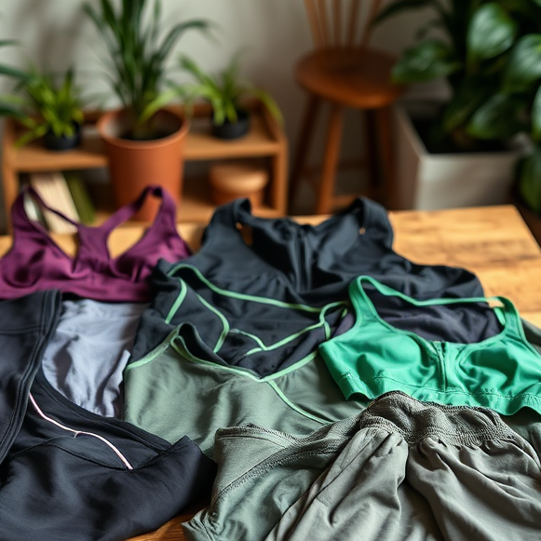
Which one's nearer, the wooden plant shelf near 195,151 or the purple sports bra near 89,257? Use a full sentence. Measured from the camera, the closer of the wooden plant shelf near 195,151 and the purple sports bra near 89,257 is the purple sports bra.
Assess if point 9,298 is at a larger distance from the camera than the terracotta clay pot near 144,157. Yes or no? no
What distance is the green sports bra near 443,363 from the camera at? Use a full sentence. The z-distance from the camera to the green sports bra near 443,363 is 1.90 meters.
